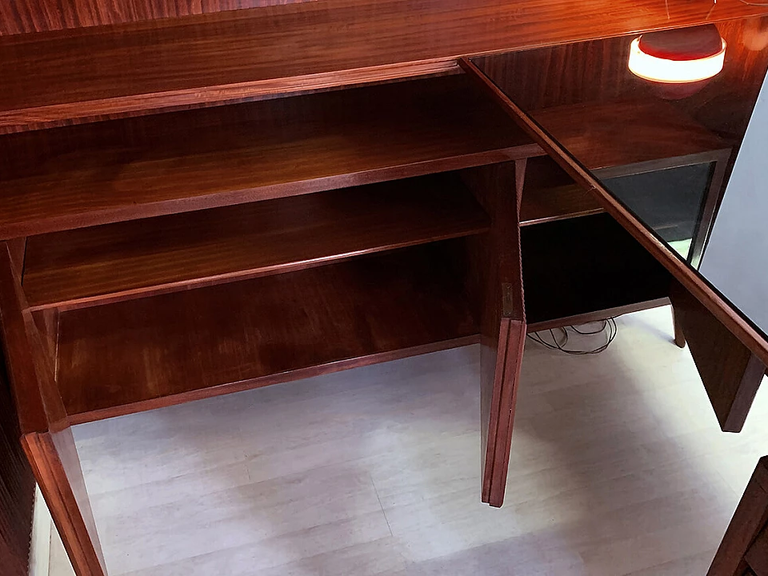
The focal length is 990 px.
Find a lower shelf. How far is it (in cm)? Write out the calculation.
Pixel: (260, 330)
Endpoints: (58, 376), (463, 290)
Size in the image = sqrt((463 - 58)**2 + (376 - 290)**2) = 414 px
Real size ~ 86.0 cm
Depth = focal length * real size / size in the image = 990 * 86.0 / 414 = 205.7 cm
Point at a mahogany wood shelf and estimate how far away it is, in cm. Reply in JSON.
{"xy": [234, 157], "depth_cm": 178.0}
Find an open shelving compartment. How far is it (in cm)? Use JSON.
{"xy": [251, 259], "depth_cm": 186.1}
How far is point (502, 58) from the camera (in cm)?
169.4
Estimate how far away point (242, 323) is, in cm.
208.5
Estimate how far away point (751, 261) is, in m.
1.256
